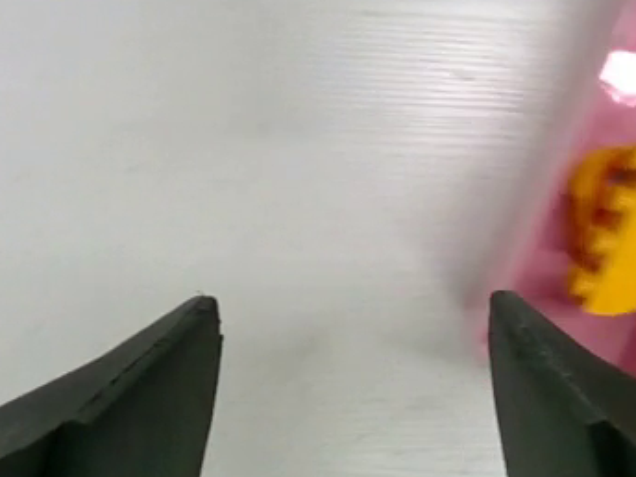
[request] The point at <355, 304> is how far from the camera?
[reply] 12.5 in
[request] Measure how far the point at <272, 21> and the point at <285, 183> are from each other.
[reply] 2.8 in
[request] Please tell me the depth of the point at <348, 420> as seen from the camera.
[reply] 12.7 in
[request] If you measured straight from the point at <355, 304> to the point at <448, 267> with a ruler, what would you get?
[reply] 1.7 in
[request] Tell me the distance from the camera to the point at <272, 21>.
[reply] 12.3 in
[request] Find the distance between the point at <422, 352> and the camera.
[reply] 12.4 in
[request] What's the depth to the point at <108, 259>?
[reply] 13.0 in
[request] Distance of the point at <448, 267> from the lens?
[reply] 12.2 in
